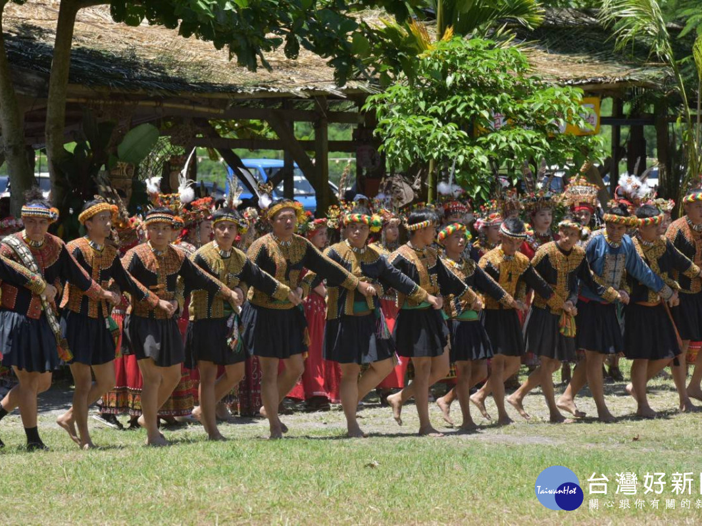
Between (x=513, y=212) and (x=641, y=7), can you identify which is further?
(x=641, y=7)

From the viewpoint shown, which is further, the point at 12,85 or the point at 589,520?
the point at 12,85

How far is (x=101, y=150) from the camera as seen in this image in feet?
76.3

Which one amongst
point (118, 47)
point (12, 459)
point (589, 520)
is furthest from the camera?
point (118, 47)

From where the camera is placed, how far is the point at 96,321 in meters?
16.2

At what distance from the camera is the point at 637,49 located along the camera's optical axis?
34.0 m

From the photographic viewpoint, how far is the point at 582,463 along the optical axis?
14.5 meters

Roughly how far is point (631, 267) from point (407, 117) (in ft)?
17.5

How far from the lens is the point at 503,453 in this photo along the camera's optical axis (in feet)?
51.4

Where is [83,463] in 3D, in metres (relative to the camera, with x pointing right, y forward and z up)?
(-1.68, 14.34, -1.26)

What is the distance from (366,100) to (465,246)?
7.48 metres

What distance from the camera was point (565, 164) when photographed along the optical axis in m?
25.2

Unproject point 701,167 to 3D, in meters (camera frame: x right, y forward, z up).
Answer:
(4.71, 30.68, 1.28)

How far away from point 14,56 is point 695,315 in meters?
8.06

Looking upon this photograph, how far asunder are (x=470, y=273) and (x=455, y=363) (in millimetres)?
1353

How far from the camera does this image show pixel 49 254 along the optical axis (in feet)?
51.7

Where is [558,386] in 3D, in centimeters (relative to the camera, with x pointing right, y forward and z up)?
(220, 2418, -131)

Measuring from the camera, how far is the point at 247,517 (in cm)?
1199

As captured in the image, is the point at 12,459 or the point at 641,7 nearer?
the point at 12,459

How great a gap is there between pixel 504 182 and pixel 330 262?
6.99 metres

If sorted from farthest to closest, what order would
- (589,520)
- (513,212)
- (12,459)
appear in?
(513,212)
(12,459)
(589,520)

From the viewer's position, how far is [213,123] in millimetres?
38769

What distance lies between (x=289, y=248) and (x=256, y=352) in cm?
90
